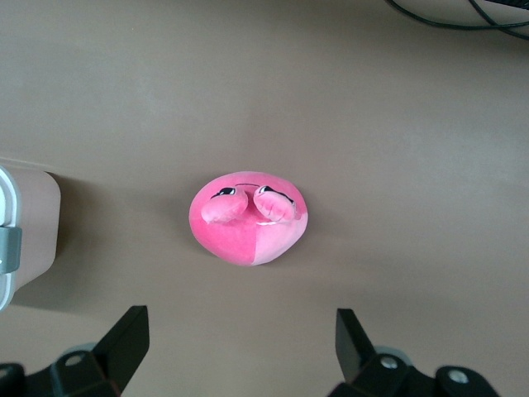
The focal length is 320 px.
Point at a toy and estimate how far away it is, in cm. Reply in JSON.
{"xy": [249, 217], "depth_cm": 41.7}
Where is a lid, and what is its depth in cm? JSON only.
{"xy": [10, 196], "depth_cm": 43.4}
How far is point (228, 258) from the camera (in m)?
0.48
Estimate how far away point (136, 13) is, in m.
0.54
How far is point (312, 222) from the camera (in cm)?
57.8
